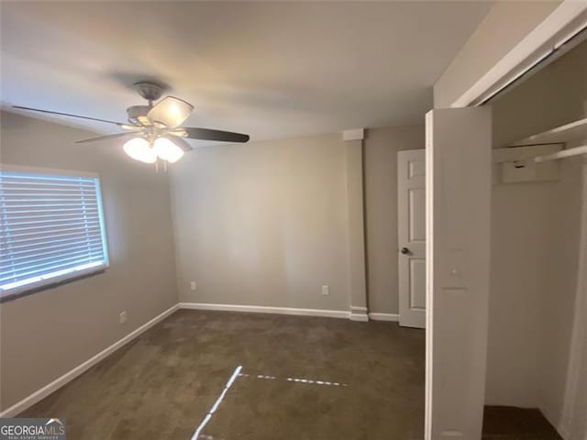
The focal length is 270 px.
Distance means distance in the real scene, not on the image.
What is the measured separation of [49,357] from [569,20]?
3628mm

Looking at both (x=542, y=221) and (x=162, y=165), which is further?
(x=162, y=165)

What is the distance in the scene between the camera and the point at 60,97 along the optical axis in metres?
1.91

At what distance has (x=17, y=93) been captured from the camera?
1.80 metres

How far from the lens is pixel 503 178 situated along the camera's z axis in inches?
68.1

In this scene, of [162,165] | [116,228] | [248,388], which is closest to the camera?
[248,388]

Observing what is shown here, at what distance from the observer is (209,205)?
3768mm

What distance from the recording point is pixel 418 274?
3070mm

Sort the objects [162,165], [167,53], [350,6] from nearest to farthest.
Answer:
1. [350,6]
2. [167,53]
3. [162,165]

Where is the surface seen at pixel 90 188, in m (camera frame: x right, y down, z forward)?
(-2.04, -0.32, 2.70)

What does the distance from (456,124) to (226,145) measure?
2866 mm

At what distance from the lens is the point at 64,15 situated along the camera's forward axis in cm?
110

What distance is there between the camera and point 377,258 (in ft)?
10.8

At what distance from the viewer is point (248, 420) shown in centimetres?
189

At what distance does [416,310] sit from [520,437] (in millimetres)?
1470

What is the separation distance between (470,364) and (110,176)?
350cm

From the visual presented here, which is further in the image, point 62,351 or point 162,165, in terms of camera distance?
point 162,165

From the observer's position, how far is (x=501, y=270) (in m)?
1.81

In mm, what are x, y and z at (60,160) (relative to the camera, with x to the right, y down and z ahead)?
(-2089, -532, 2416)

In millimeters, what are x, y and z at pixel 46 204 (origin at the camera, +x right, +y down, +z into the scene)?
(-2113, -129, 2299)

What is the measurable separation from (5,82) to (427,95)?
9.50 ft

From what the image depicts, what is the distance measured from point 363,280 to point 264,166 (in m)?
1.92
